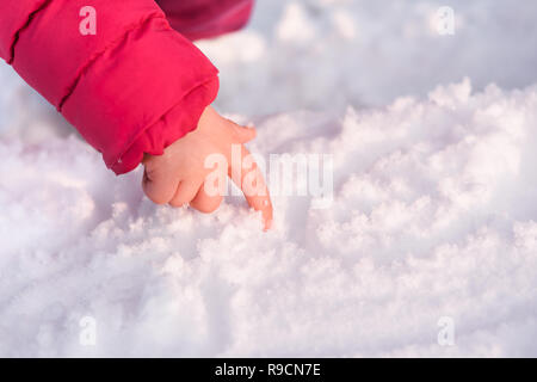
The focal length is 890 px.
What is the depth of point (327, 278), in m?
0.623
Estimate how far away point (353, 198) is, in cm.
66.9
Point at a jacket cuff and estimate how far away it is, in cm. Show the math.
Location: (168, 127)
Opposite edges: (115, 172), (218, 84)
Size in pixels = √((218 - 115)² + (172 - 84)²) = 135 px
True size ≈ 9.5 cm
Distance = focal length · true size / size in pixels = 890 · 9.5 / 135 = 62.6 cm
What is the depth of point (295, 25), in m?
0.888
